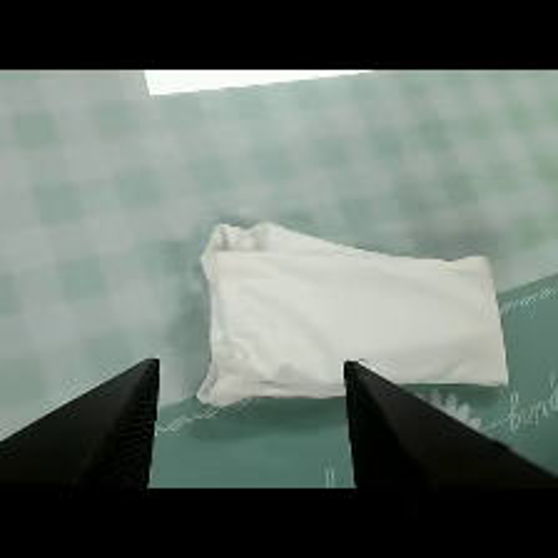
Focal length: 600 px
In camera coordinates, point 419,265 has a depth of 68 cm.
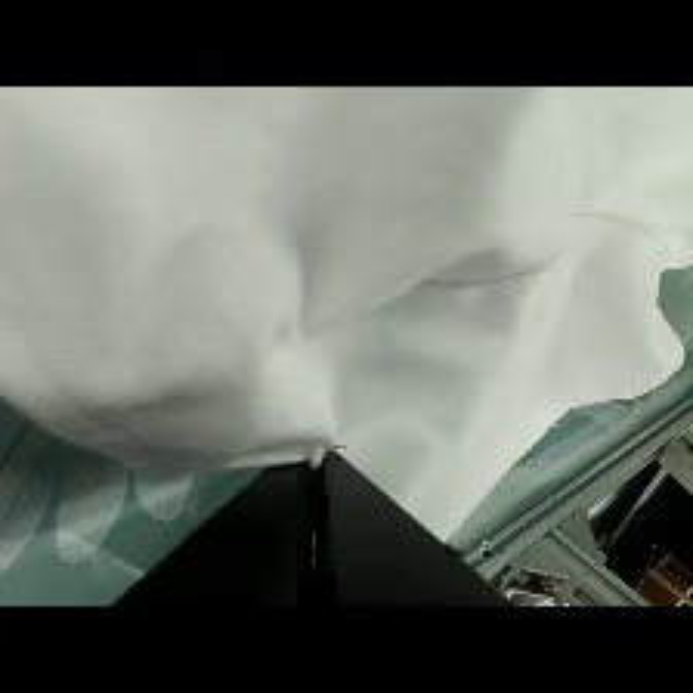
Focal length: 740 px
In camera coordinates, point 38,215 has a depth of 10 cm.
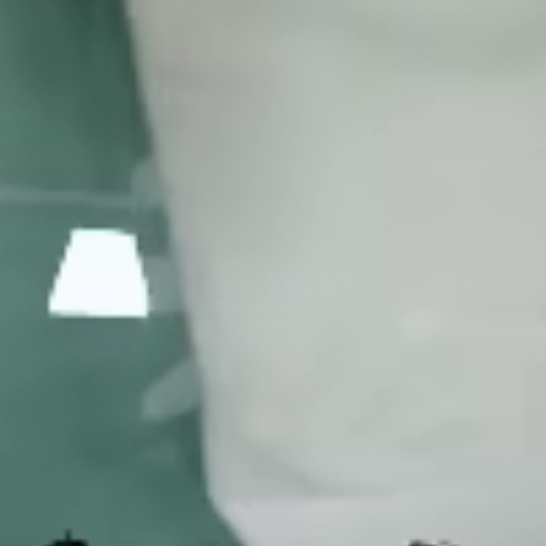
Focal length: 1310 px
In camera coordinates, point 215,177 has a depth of 21 cm.
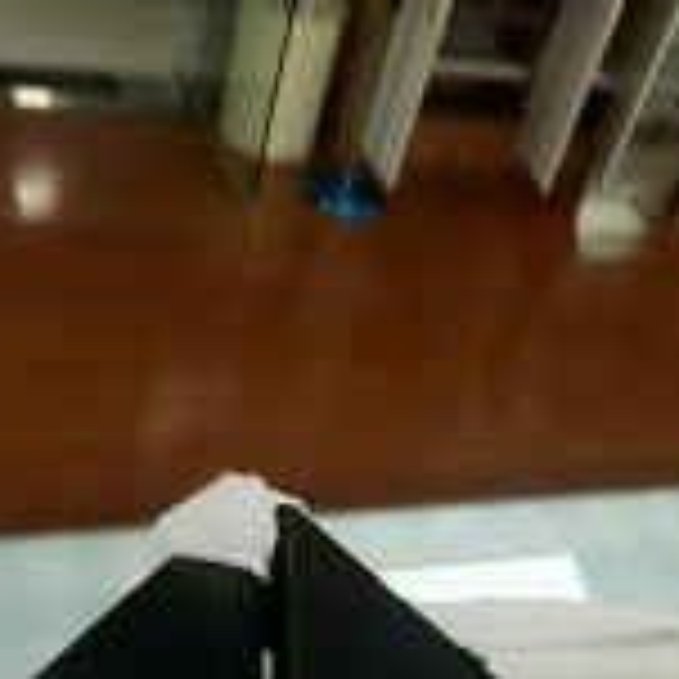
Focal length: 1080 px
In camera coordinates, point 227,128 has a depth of 149 cm.
